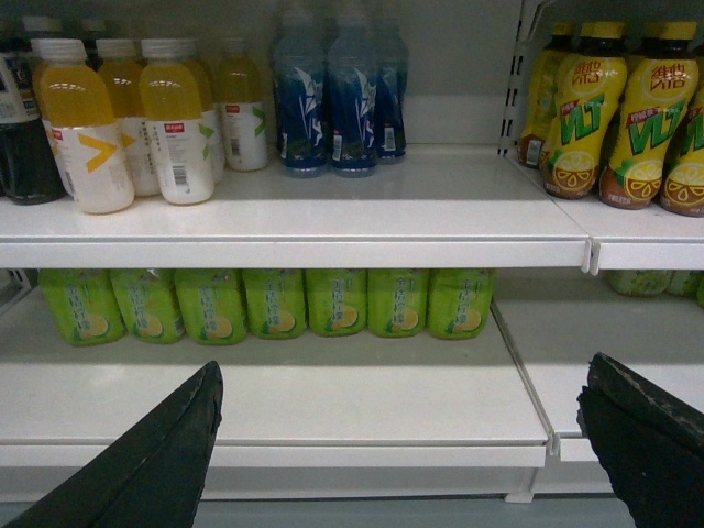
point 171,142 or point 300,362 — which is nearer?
point 171,142

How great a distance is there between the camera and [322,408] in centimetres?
61.2

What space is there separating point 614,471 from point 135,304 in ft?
2.331

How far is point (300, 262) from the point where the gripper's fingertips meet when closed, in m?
0.385

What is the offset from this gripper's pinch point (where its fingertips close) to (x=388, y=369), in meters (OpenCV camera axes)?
(0.037, 0.127, 0.575)

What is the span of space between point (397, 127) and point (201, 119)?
0.304m

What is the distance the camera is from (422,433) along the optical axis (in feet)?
1.897

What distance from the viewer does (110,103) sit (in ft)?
1.628

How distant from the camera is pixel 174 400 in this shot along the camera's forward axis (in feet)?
0.276

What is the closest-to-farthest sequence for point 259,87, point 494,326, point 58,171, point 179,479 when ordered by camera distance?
point 179,479 < point 58,171 < point 259,87 < point 494,326

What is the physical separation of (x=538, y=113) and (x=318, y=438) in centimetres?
57.0

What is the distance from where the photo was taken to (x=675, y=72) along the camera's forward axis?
18.46 inches

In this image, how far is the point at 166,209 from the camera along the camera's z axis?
21.22 inches

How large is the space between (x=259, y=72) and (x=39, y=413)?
0.574 m

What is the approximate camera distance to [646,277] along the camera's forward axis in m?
0.794

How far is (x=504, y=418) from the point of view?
0.598 meters

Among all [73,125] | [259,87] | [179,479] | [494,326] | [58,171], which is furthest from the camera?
[494,326]

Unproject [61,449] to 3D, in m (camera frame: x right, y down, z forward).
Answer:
(-0.386, 0.231, 0.567)

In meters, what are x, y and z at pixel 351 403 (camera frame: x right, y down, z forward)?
(-0.010, 0.186, 0.620)

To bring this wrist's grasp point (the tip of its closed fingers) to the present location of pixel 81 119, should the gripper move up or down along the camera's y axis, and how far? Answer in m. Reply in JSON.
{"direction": "up", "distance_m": 0.187}

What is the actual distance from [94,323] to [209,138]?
0.374 m

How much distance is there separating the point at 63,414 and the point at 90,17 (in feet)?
1.825

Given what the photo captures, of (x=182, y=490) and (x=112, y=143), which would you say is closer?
(x=182, y=490)

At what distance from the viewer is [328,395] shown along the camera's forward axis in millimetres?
631

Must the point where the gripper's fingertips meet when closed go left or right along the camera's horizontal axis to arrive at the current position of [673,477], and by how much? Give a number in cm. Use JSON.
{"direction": "right", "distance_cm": 4.4}

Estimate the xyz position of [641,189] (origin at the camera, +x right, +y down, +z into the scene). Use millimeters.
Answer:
(346, -100, 533)

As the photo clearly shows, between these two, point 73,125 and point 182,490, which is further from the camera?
point 73,125
